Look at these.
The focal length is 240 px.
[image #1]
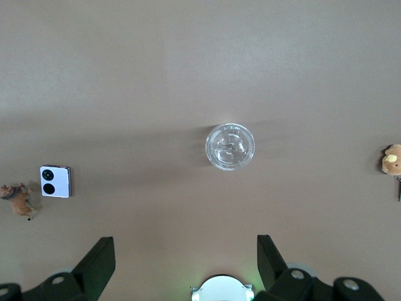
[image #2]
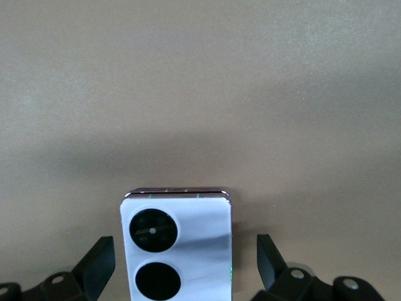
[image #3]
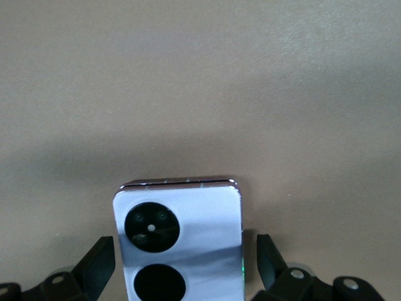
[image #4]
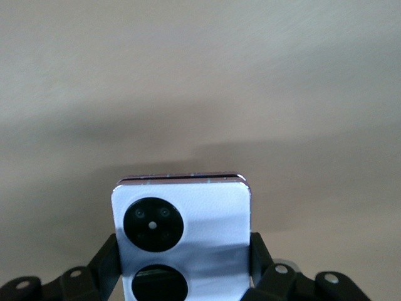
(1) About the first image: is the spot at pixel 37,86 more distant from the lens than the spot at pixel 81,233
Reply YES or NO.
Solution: NO
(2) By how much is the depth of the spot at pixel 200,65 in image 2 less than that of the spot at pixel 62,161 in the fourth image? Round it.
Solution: 5 cm
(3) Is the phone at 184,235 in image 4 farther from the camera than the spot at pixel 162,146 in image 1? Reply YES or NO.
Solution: NO
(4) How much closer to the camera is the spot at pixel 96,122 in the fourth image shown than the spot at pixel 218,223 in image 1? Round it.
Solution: 48 cm
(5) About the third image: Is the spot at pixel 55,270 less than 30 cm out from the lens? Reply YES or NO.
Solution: YES
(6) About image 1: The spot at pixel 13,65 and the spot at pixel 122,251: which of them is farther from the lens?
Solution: The spot at pixel 122,251
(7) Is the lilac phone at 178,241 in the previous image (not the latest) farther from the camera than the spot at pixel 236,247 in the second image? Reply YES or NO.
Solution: NO
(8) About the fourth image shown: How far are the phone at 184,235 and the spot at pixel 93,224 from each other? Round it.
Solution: 13 cm
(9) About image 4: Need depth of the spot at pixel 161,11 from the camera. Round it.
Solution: 17 cm
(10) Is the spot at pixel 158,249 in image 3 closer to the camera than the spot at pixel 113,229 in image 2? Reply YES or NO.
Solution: YES
